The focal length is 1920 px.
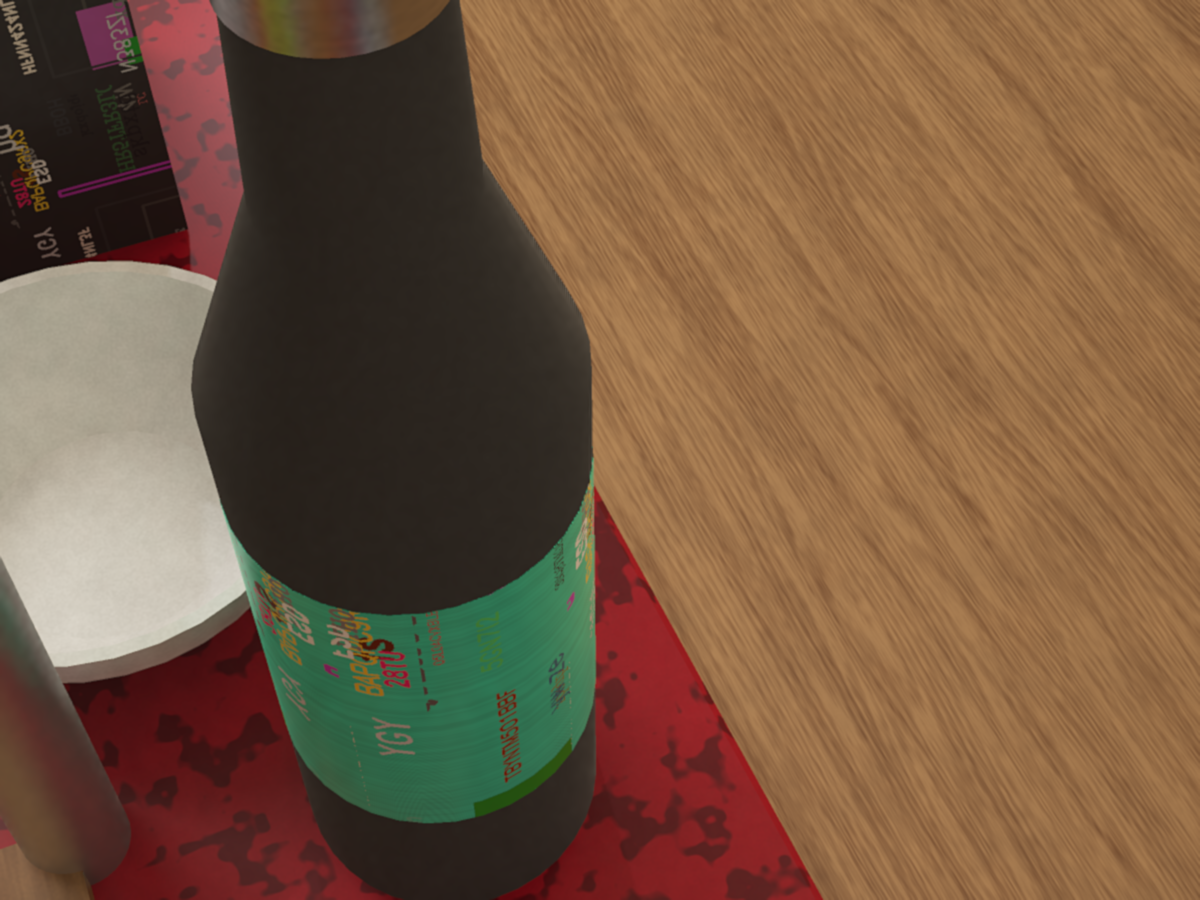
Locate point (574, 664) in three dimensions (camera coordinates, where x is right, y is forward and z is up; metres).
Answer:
(-0.004, 0.335, -0.037)

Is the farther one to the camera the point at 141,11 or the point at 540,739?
the point at 141,11

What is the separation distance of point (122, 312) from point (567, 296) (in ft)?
0.610

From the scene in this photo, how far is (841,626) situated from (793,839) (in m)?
0.184

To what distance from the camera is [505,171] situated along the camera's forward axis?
1.773 meters

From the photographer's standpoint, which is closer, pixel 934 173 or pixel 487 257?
pixel 487 257

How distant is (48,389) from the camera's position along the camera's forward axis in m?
0.443

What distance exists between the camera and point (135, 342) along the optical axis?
17.45 inches

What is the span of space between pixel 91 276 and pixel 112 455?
0.136 ft

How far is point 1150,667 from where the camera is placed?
147.2cm

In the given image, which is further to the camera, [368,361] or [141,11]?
[141,11]

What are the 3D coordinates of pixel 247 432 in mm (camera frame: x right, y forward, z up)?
(-49, 269, 2)

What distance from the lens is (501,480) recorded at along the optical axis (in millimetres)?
272

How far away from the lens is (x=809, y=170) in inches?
69.78

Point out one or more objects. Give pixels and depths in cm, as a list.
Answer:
- bowl (110, 468): 44.0 cm

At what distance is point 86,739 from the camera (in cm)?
36.0

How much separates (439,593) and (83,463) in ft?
0.598

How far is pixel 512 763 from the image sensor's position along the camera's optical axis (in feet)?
1.117
